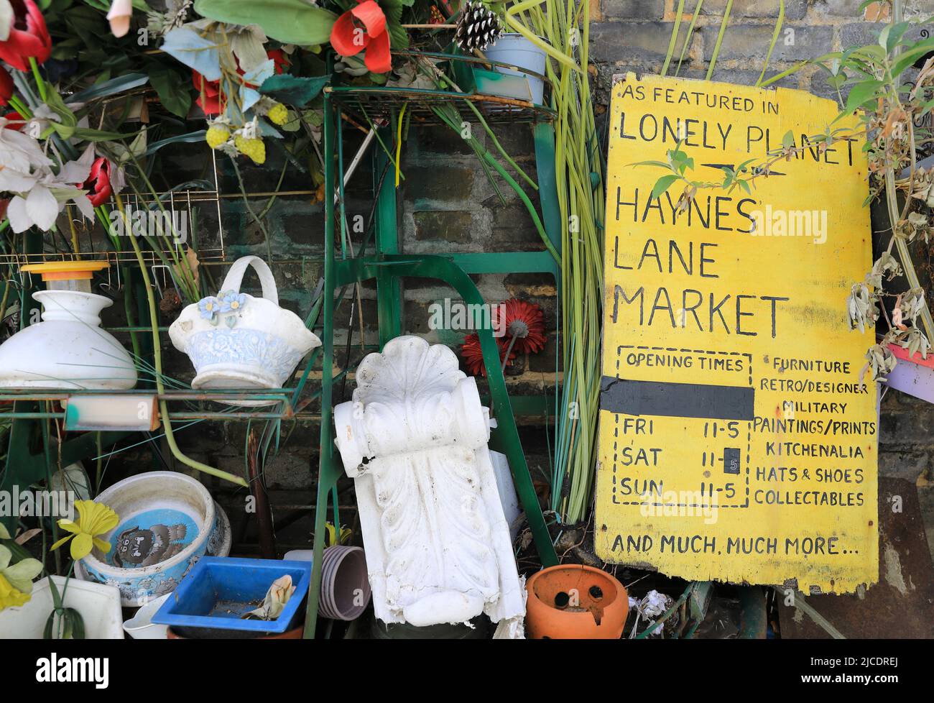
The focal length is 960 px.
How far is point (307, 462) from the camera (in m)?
1.78
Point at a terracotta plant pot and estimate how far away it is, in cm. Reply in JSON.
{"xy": [280, 636], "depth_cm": 133.1}
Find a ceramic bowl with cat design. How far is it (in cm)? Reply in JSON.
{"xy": [156, 535], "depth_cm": 152.5}
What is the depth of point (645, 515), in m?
1.50
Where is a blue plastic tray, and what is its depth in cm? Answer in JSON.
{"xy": [233, 594], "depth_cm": 144.8}
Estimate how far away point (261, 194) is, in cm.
168.7
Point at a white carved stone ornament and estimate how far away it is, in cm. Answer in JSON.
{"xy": [427, 488], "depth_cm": 137.5}
